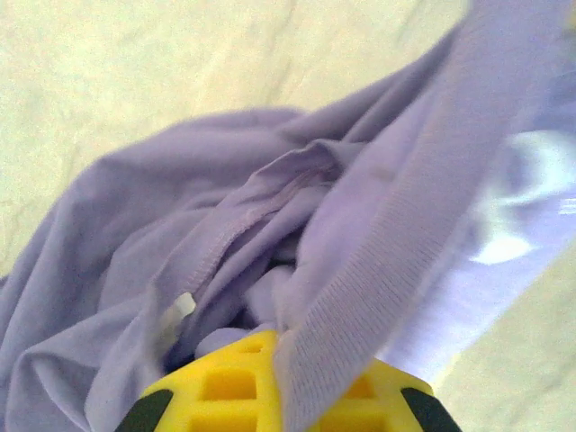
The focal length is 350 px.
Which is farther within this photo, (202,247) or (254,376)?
(202,247)

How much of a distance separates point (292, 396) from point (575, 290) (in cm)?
34.7

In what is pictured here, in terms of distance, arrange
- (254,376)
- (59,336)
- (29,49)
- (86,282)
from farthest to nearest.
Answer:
(29,49), (86,282), (59,336), (254,376)

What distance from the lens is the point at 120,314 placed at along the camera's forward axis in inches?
8.29

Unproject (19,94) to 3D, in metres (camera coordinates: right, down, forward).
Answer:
(-0.235, -0.110, 0.312)

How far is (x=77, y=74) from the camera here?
0.32 meters

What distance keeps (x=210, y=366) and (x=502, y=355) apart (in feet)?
0.95

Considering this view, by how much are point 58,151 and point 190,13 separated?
0.19 metres

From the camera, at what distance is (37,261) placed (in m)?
0.22

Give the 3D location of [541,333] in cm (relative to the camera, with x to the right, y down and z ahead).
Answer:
(21.1, 9.5, 28.5)

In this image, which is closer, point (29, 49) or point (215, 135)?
point (215, 135)

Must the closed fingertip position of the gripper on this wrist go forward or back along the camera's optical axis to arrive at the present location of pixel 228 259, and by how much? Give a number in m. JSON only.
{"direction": "forward", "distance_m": 0.117}

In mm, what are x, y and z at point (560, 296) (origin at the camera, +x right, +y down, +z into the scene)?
(236, 67, 297)

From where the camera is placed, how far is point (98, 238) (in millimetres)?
246

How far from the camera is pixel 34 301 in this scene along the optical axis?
21.4 cm

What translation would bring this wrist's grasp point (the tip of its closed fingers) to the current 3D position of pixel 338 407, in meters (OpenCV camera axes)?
(0.009, -0.004, -0.034)

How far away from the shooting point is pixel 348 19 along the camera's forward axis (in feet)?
1.23

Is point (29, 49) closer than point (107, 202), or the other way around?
point (107, 202)

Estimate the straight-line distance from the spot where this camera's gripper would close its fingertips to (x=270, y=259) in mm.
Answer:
125

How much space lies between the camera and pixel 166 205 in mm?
267

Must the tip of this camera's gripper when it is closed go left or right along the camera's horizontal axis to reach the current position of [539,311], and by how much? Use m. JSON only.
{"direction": "right", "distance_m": 0.213}

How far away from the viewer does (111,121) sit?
1.021ft

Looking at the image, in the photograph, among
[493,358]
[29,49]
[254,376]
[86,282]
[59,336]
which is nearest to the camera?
[254,376]

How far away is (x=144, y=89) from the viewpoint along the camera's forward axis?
325 millimetres

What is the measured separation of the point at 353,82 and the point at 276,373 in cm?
33.2

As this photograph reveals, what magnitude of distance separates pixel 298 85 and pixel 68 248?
24.2 cm

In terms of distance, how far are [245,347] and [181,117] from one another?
279 mm
